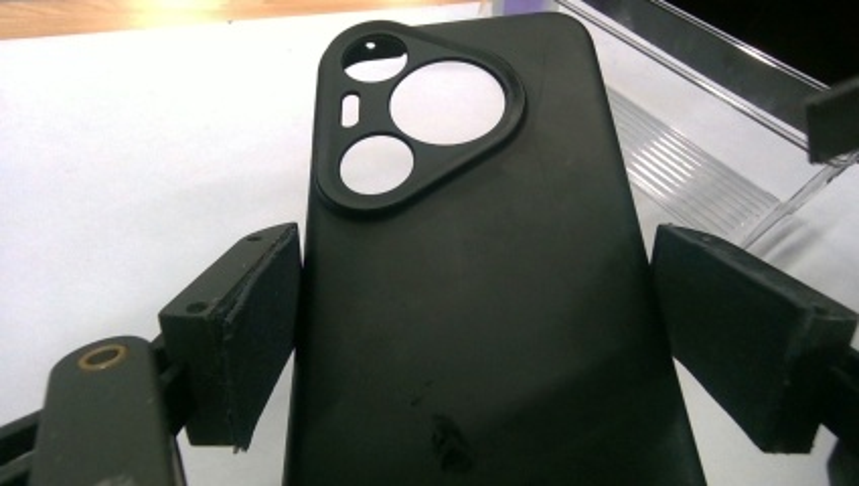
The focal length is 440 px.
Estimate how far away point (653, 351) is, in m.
0.08
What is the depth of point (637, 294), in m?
0.09
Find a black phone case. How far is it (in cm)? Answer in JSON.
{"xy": [485, 369], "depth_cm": 8.3}
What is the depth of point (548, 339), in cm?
8.4
